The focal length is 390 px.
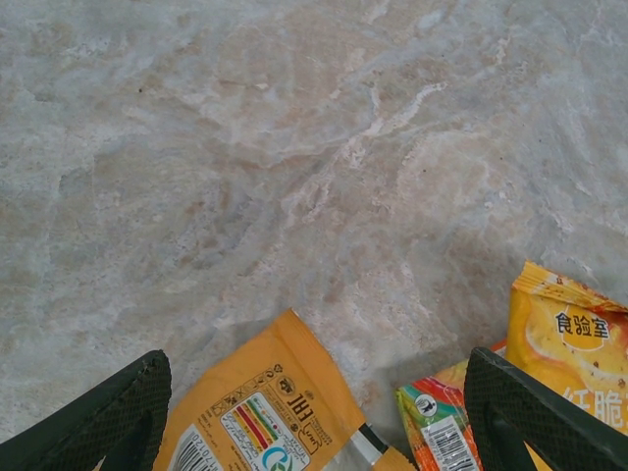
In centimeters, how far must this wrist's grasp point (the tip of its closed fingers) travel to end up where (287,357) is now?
11.1

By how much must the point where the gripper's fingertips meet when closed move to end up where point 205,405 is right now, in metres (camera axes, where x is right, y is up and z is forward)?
(-0.050, -0.043, 0.076)

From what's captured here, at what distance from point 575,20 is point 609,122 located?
12.0 cm

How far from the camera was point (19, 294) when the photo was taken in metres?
0.201

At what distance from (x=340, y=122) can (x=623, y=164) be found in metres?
0.243

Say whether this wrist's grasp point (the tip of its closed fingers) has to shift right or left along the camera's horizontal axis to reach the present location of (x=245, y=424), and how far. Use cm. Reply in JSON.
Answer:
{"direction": "left", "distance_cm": 3.1}

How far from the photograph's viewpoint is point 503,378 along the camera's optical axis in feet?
0.249

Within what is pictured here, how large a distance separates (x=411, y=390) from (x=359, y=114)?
0.191m

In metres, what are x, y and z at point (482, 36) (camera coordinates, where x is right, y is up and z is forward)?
(0.151, 0.179, 0.340)

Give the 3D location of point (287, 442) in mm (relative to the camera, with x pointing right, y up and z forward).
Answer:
(-11, -90, 167)

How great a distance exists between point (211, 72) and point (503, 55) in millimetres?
253

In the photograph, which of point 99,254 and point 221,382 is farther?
point 99,254

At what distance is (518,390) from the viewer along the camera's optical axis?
71 millimetres

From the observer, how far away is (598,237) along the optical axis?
0.938ft

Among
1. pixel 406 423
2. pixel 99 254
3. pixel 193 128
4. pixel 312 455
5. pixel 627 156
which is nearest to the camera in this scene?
pixel 312 455

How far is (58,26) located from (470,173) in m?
0.309

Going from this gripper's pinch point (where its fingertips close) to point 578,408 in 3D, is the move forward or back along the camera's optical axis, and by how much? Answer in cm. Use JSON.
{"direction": "back", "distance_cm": 3.1}

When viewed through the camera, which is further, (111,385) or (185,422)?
(185,422)

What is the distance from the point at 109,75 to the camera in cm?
25.7

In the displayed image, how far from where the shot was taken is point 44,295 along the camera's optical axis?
8.02 inches

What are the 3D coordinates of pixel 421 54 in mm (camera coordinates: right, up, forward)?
(90, 152, 318)

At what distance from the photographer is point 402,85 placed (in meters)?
0.302

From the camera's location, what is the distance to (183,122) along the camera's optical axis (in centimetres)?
25.5

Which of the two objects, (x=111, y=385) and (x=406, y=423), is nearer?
(x=111, y=385)

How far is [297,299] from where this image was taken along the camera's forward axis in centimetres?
22.8

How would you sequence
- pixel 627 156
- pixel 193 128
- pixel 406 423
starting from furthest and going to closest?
pixel 627 156, pixel 193 128, pixel 406 423

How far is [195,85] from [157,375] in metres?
0.230
